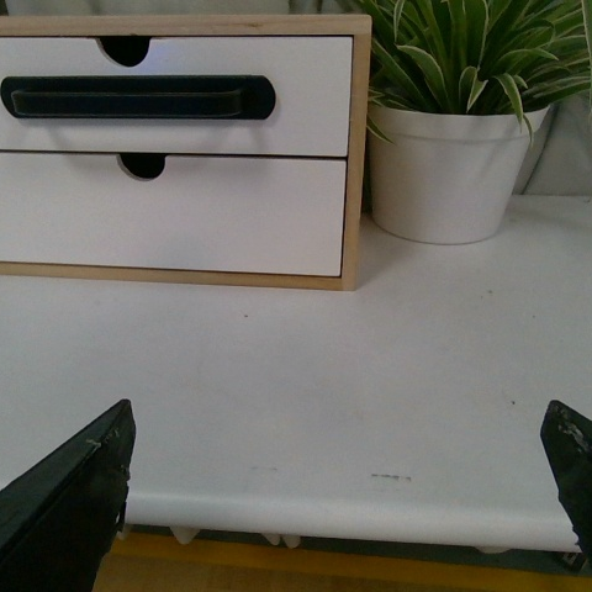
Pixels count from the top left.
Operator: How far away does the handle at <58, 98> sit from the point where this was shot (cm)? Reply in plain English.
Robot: Measured from the camera, the handle at <58, 98> is 33.5cm away.
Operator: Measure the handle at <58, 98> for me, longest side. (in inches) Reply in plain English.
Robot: The estimated length of the handle at <58, 98> is 7.9in.
